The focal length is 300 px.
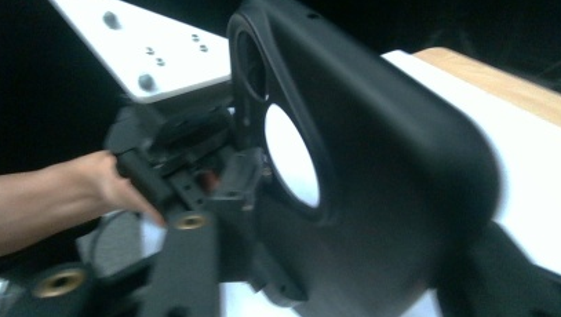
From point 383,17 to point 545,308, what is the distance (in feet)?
4.935

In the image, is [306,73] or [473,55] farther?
[473,55]

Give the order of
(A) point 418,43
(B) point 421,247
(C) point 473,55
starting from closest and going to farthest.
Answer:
(B) point 421,247, (C) point 473,55, (A) point 418,43

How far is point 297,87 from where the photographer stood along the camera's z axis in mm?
70

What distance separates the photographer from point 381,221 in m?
0.066

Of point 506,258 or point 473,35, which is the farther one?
point 473,35

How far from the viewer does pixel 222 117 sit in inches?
7.14

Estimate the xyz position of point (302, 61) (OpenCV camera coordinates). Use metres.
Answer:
(0.005, -0.022, 0.067)

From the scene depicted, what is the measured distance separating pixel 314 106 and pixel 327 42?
14 millimetres

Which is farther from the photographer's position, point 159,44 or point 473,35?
point 473,35

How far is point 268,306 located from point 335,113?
24.6cm

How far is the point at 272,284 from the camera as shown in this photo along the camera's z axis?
0.143 metres

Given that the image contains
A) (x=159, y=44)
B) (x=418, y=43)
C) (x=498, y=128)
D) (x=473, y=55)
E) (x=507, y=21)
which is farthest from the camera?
(x=418, y=43)

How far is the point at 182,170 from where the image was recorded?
167 millimetres

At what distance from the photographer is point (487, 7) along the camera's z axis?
1.223 meters

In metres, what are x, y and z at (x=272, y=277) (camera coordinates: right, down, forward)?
(-0.004, 0.057, 0.144)

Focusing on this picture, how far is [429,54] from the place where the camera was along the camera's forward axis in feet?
1.877

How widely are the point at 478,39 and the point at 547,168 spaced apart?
4.179 feet

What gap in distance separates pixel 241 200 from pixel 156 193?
95 millimetres

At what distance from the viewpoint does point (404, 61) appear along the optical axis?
53.5 cm

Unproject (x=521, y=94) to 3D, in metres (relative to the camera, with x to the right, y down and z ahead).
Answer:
(0.362, -0.096, 0.440)

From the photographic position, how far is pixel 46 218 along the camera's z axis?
0.833ft
